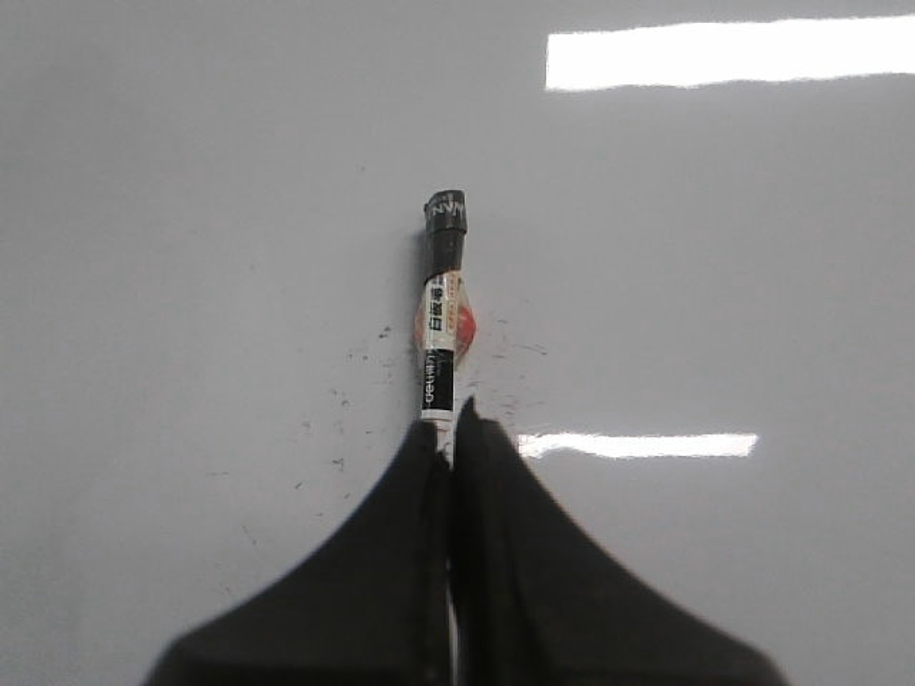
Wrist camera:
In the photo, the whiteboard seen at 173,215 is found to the left of the gripper.
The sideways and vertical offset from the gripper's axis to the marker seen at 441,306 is 5 millimetres to the left and 40 millimetres down.
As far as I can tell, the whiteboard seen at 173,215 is 368 millimetres from the camera.
